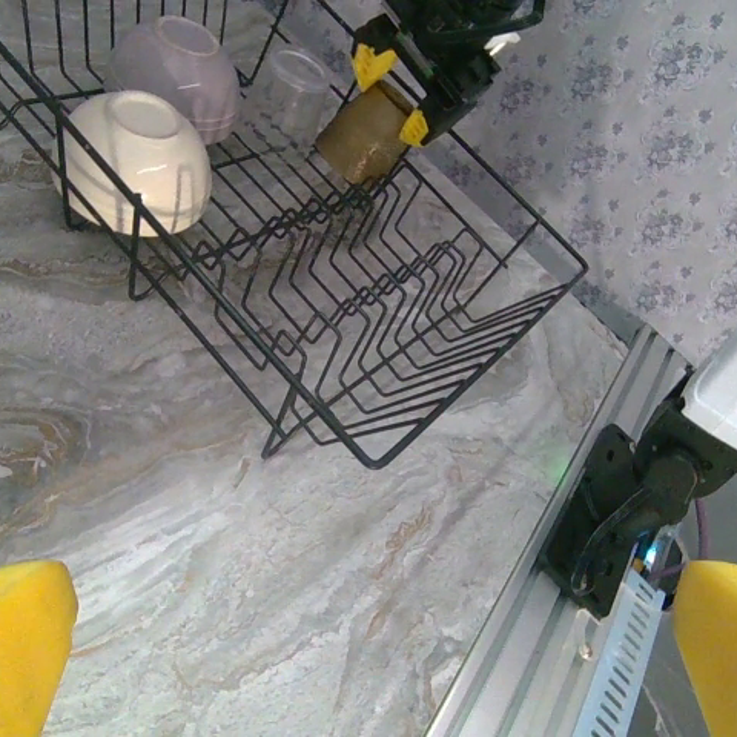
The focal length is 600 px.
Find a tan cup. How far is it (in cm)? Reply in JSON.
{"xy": [360, 145], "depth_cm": 53.7}
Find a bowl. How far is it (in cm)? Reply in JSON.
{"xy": [168, 57], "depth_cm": 47.0}
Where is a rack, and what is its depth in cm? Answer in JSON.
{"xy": [304, 300], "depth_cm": 51.1}
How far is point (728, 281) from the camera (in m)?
0.687
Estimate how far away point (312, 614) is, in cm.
37.7
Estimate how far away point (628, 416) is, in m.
0.637
